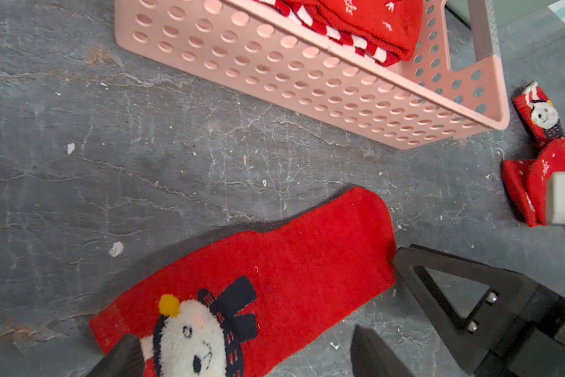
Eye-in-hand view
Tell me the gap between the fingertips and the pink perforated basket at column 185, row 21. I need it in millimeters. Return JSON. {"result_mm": 150}
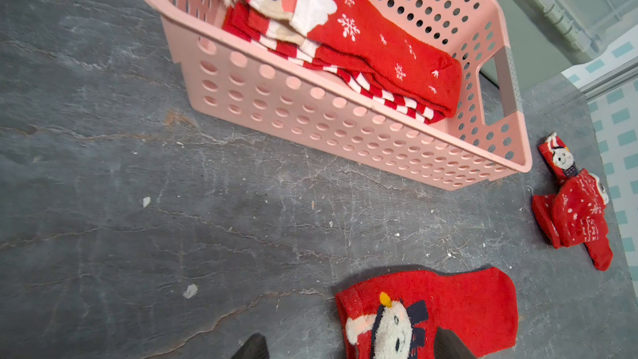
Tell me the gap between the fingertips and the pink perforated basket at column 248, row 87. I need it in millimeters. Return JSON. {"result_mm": 145}
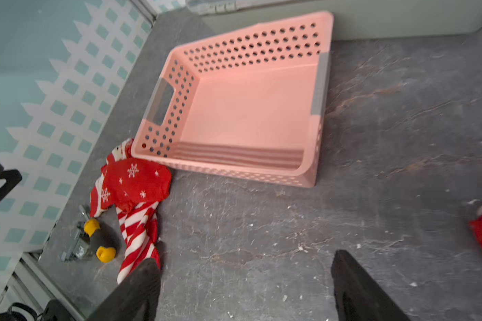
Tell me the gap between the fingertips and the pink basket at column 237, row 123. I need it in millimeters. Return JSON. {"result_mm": 317}
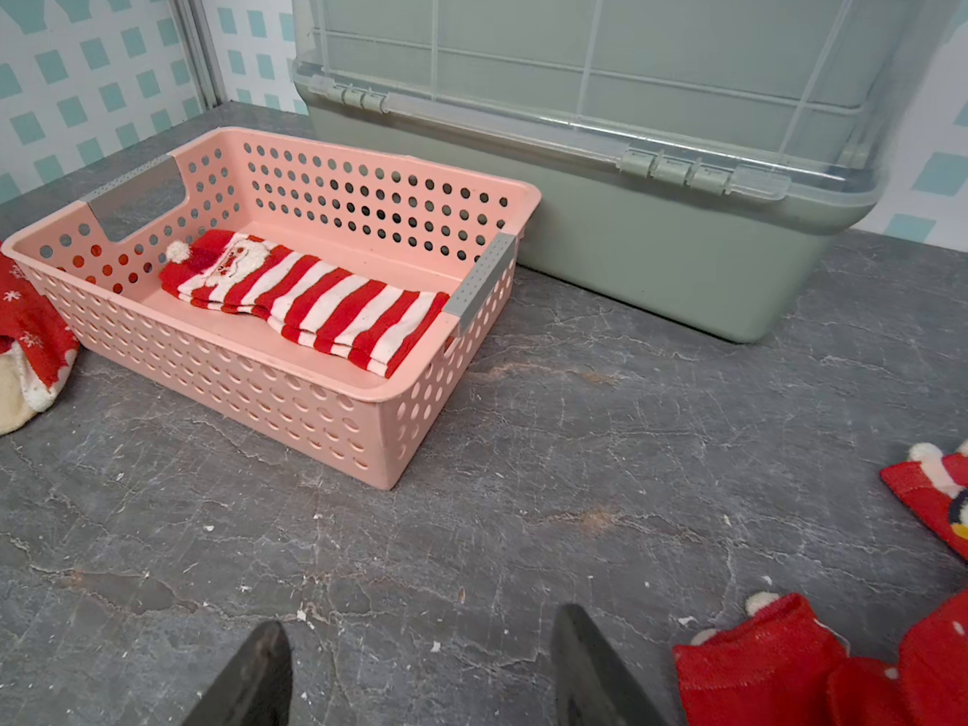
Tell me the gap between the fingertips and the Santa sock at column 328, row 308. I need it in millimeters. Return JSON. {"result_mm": 282}
